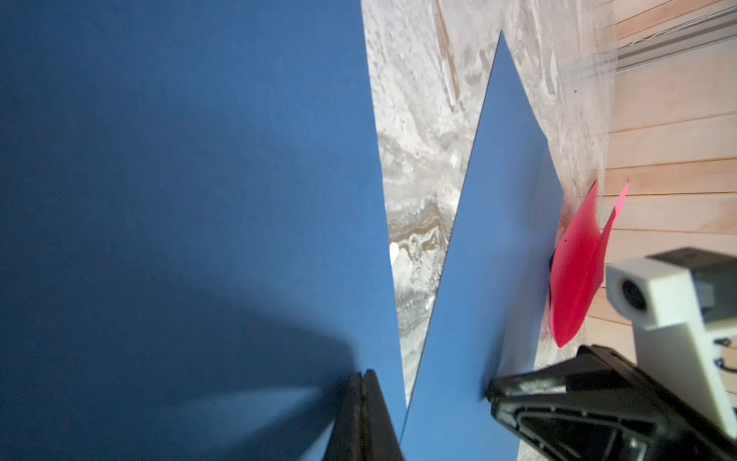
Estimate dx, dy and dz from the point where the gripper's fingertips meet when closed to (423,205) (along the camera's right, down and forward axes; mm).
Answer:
(27, -62, 23)

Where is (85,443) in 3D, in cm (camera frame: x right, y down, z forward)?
(-5.4, 3.8, 4.9)

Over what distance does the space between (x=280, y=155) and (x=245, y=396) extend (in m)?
0.062

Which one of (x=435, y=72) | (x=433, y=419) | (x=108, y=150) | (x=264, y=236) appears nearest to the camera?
(x=108, y=150)

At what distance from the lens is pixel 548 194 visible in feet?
0.813

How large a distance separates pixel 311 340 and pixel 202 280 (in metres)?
0.037

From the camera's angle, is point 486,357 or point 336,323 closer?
point 336,323

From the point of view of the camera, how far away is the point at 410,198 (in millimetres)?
111

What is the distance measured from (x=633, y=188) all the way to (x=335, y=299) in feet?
2.355

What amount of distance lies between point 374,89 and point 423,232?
0.060 metres

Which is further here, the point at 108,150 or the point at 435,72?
the point at 435,72

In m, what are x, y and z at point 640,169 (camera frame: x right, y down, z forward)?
(0.557, -0.121, 0.516)

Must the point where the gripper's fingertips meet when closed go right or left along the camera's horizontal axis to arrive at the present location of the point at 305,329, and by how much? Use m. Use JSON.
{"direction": "left", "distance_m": 0.018}

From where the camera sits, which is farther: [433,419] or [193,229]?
[433,419]

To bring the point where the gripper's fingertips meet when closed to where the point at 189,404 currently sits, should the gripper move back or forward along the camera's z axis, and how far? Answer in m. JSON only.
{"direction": "back", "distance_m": 0.035}

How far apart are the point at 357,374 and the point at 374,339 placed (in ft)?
0.050

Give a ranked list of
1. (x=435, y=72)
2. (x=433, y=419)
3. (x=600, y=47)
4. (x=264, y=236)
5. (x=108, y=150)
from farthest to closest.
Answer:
(x=600, y=47) > (x=433, y=419) > (x=435, y=72) > (x=264, y=236) > (x=108, y=150)

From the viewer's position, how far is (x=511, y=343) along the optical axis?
208mm

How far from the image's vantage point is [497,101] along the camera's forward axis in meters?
0.159

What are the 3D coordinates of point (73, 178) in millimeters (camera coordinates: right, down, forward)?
(-52, -9, 46)

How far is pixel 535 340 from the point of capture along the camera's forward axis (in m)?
0.255

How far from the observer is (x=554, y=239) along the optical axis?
0.892ft

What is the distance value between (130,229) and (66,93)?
0.079 feet

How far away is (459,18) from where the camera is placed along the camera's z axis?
12.5 centimetres

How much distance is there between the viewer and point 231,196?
0.063 m

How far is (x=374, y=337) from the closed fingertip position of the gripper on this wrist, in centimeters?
1.4

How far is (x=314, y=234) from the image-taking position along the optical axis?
80mm
